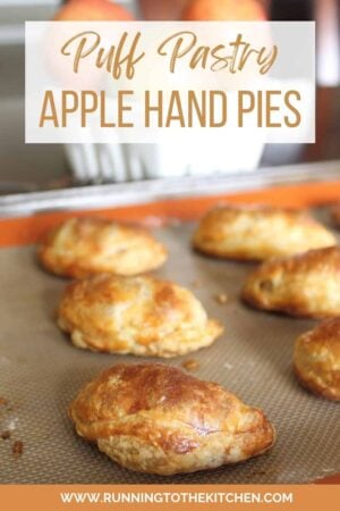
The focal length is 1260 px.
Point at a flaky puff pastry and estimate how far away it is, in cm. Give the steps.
Pixel: (167, 420)
Opposite edges: (71, 404), (273, 438)
Span in the image = sqrt((273 - 71)^2 + (438 - 404)^2) = 205 px
Physical span ≈ 10.5 cm
Depth = focal length * physical span / span in the image = 1260 * 10.5 / 205 = 64.5 cm
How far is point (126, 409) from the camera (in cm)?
65.1
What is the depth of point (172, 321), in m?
0.775
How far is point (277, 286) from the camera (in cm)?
82.9
